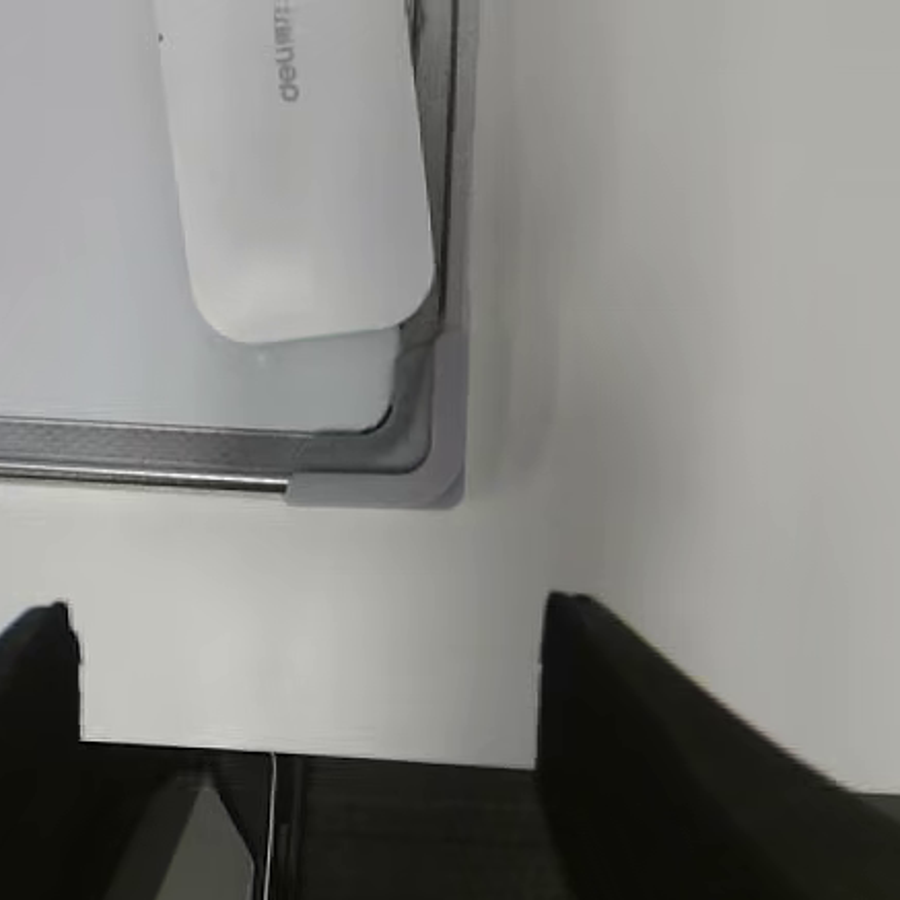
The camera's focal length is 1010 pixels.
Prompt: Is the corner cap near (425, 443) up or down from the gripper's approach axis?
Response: Down

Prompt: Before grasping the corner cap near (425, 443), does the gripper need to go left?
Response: No

